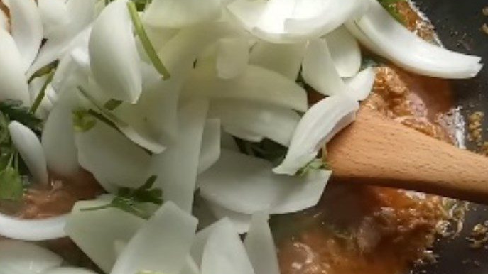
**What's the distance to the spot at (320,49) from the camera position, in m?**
about 0.641m

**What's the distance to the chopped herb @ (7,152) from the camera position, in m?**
about 0.649m

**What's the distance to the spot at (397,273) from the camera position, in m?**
about 0.667m

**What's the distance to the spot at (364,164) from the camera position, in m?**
about 0.641m

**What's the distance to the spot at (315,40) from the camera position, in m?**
about 0.638m

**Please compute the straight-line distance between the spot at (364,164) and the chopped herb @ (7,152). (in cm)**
about 16.1cm

